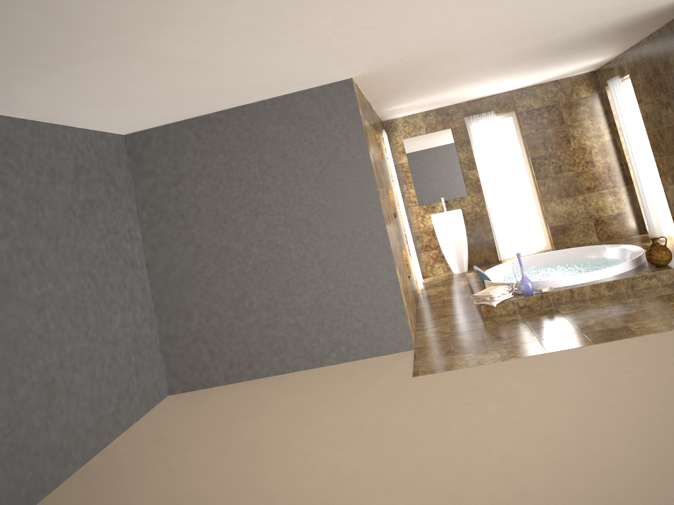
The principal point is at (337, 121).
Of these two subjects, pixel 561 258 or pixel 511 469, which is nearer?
pixel 511 469

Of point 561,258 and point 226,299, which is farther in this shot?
point 561,258

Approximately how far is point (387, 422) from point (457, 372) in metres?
0.85

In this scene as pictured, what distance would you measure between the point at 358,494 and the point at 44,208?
9.62 feet

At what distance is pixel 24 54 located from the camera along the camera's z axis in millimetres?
2977

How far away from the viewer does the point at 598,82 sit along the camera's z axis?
8.65 m

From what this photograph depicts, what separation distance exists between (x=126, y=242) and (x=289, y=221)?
4.91ft

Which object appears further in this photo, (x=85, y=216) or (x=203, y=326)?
(x=203, y=326)

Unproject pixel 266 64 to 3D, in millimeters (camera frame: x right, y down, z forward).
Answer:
(-521, -424, 4228)

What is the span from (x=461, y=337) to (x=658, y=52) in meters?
3.99

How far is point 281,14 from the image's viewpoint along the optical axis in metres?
3.23

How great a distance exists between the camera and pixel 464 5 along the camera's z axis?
385 cm

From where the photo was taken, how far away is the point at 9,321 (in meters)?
3.63

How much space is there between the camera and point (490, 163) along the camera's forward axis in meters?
8.73

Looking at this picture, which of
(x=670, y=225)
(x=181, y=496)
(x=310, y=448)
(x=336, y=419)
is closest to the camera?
(x=181, y=496)

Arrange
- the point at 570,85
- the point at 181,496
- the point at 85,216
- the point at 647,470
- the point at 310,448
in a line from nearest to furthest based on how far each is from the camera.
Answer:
the point at 647,470 < the point at 181,496 < the point at 310,448 < the point at 85,216 < the point at 570,85

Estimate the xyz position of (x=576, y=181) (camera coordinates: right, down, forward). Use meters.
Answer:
(3.60, 0.89, 8.55)

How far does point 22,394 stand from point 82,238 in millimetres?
1266

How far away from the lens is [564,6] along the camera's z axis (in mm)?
4452

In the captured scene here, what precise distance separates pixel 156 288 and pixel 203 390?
3.35ft

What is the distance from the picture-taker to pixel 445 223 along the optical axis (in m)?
8.34

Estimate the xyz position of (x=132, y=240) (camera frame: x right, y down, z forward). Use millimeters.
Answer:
(-1910, 1109, 5317)

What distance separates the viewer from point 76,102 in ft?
13.5
